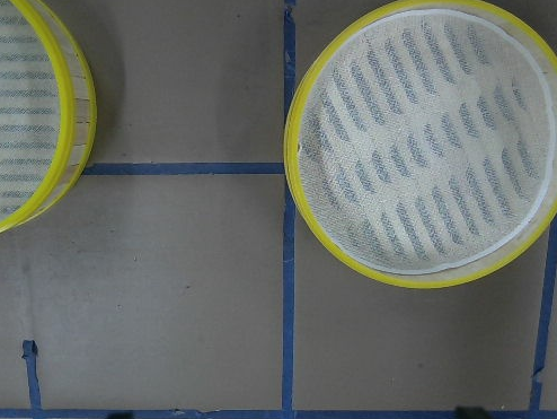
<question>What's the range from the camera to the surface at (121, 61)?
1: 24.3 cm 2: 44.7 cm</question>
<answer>2</answer>
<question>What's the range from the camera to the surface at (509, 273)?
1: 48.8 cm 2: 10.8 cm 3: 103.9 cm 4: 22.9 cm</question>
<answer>1</answer>
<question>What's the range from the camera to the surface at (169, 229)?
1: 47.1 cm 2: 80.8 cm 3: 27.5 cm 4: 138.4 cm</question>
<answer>1</answer>
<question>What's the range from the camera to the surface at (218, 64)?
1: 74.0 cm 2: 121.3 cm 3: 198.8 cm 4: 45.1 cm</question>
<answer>4</answer>
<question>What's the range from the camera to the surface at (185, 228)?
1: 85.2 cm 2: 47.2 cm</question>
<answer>2</answer>
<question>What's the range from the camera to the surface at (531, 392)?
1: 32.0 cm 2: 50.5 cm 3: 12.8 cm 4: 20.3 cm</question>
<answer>2</answer>
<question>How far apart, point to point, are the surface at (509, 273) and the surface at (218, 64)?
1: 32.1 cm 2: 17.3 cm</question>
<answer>1</answer>
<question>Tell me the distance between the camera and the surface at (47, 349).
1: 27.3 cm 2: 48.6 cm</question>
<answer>2</answer>
